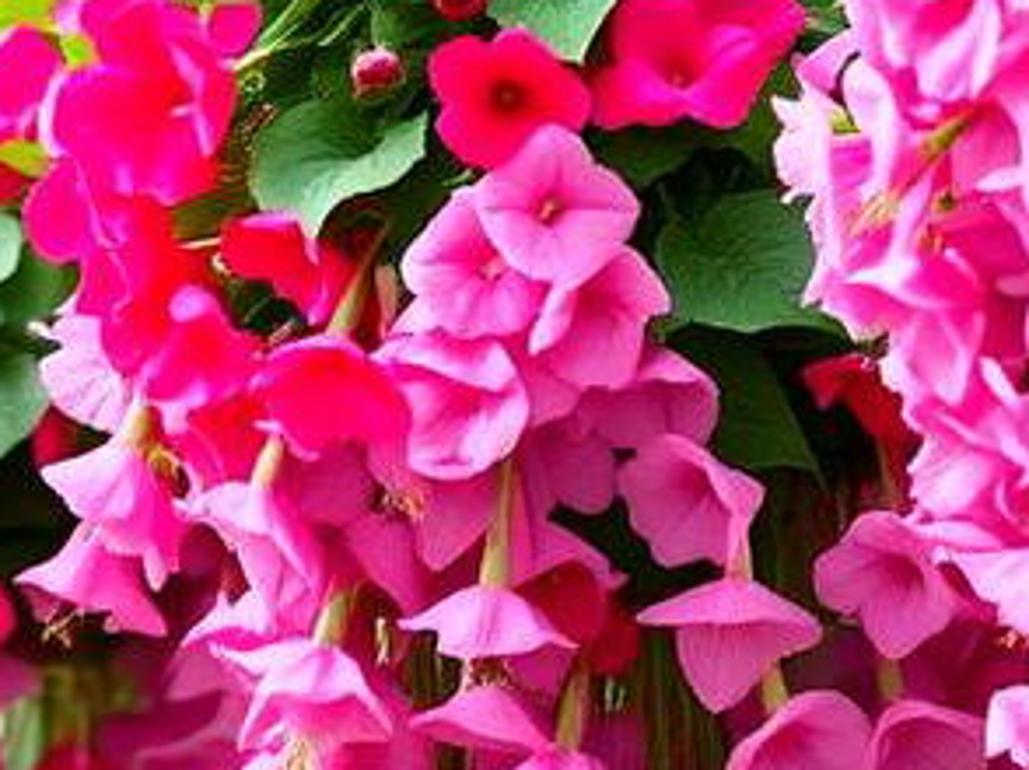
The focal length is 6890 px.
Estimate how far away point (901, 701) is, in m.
1.95
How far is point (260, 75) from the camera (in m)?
1.98
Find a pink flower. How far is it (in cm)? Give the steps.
Position in the image: (694, 50)
Edge pixels: (568, 120), (799, 5)
Span in the image = sqrt((799 - 568)^2 + (120 - 5)^2) = 258 px
True span: about 7.2 cm
Distance = focal length * true span / span in the image = 6890 * 7.2 / 258 = 192.3 cm
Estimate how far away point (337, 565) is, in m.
1.93
